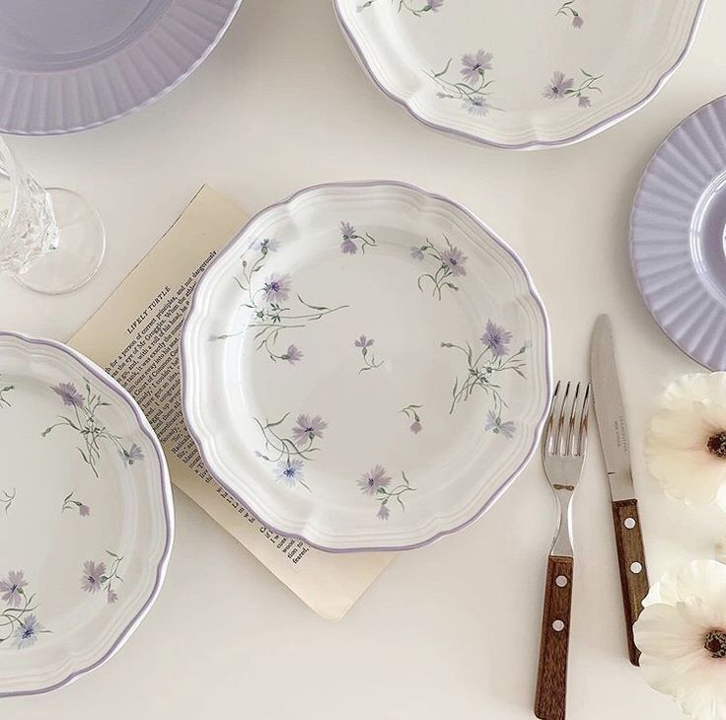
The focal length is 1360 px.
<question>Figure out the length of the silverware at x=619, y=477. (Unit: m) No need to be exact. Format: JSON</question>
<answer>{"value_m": 0.21}</answer>
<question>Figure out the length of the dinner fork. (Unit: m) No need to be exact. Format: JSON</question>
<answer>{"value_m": 0.20}</answer>
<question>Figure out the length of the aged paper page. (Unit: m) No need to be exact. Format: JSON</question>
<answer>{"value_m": 0.24}</answer>
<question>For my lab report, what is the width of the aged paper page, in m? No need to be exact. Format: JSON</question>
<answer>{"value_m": 0.13}</answer>
